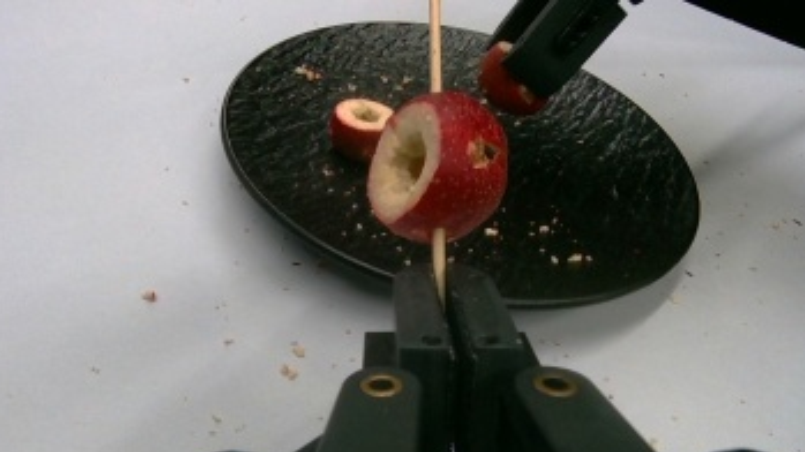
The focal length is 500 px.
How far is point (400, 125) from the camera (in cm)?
9.2
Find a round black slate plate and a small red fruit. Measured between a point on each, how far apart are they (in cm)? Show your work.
Round black slate plate: at (589, 231), depth ≈ 20.1 cm
Small red fruit: at (437, 178), depth ≈ 8.3 cm
Difference in the image plane ≈ 7.3 cm
Depth difference = 20.1 − 8.3 = 11.8 cm
Distance = √(difference in the image plane² + depth difference²) = √(7.3² + 11.8²) = 13.9 cm
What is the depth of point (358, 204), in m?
0.193
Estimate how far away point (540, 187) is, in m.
0.222
